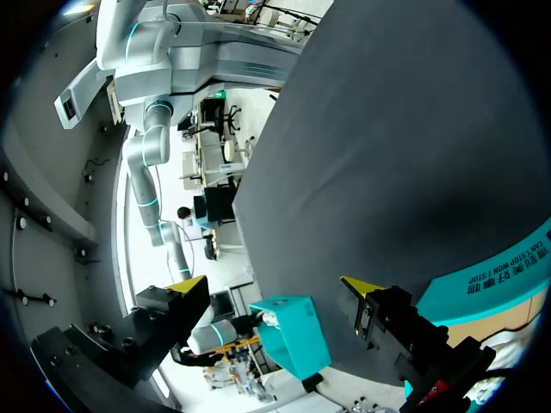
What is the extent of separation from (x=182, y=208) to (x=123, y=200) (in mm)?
1544

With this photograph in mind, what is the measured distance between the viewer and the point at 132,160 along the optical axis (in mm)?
479

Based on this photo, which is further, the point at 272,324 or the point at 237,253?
the point at 237,253

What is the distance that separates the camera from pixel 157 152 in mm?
515

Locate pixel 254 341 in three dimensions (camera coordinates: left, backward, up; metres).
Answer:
(0.295, -2.207, -1.948)

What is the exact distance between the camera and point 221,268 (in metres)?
3.114

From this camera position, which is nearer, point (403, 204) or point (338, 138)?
point (403, 204)

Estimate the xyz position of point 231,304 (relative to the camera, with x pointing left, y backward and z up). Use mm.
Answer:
(671, -2525, -1456)

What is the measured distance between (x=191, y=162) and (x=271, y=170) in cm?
364.9

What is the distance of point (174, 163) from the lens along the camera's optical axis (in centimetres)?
354.9

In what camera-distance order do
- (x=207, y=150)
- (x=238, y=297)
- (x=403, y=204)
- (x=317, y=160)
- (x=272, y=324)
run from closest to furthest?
(x=403, y=204) < (x=317, y=160) < (x=272, y=324) < (x=238, y=297) < (x=207, y=150)

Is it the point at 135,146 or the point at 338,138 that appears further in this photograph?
the point at 135,146

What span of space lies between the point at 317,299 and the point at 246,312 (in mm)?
2981

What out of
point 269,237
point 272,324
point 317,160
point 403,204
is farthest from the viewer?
point 269,237

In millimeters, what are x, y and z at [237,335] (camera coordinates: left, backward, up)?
(150, -602, -503)

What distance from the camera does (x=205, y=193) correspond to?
2.175 m

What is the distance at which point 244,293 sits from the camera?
3099 millimetres

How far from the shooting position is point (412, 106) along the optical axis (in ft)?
0.652

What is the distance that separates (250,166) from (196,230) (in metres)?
2.735

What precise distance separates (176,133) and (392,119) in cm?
484.0

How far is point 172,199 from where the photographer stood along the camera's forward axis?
3258 millimetres

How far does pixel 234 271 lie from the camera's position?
320.0 cm

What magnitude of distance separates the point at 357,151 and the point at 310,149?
0.158m
